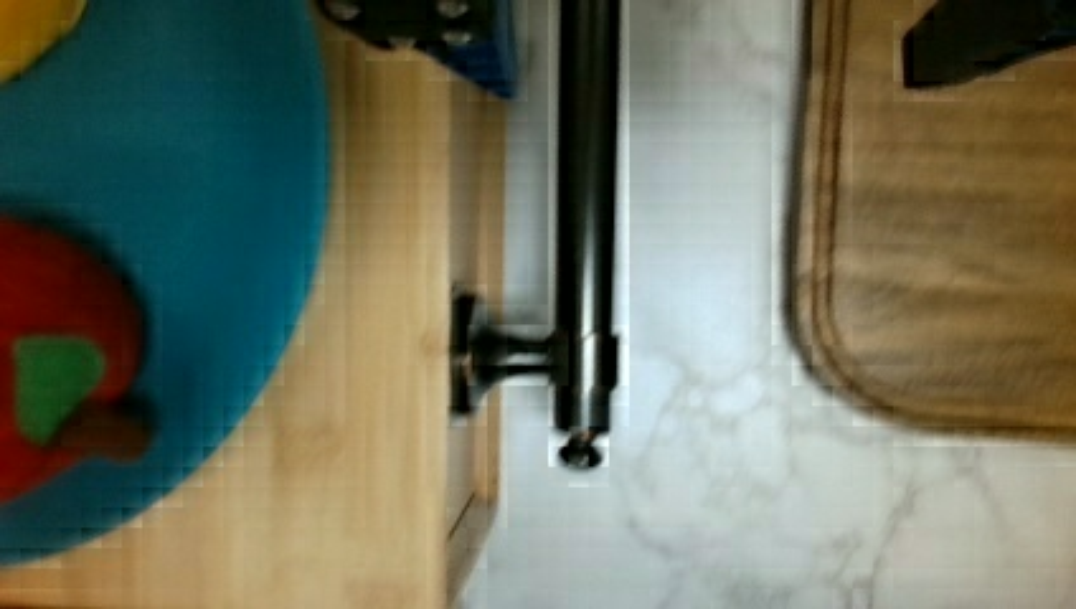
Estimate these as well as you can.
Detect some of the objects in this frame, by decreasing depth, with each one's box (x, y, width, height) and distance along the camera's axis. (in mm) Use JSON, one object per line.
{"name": "brown wooden tray", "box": [794, 0, 282, 436], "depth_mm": 328}
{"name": "black metal bar handle", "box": [553, 0, 69, 449], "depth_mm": 266}
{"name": "light wooden drawer", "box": [0, 30, 505, 579], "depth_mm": 236}
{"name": "blue plate", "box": [0, 0, 327, 563], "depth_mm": 229}
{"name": "red toy apple", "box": [0, 218, 150, 282], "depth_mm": 185}

